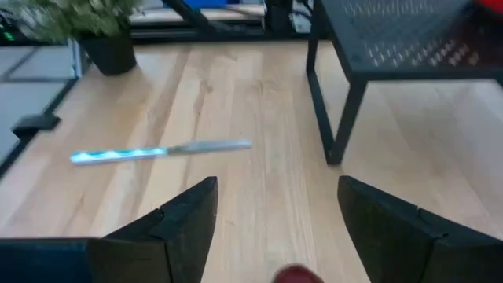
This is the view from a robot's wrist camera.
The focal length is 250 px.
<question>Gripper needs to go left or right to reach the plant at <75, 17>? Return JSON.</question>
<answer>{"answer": "left"}</answer>
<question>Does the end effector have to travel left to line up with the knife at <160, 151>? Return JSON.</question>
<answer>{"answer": true}</answer>
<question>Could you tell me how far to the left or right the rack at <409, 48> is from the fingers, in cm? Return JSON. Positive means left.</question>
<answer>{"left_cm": -13.2}</answer>
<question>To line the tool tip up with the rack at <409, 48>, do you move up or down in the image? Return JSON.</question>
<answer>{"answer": "up"}</answer>
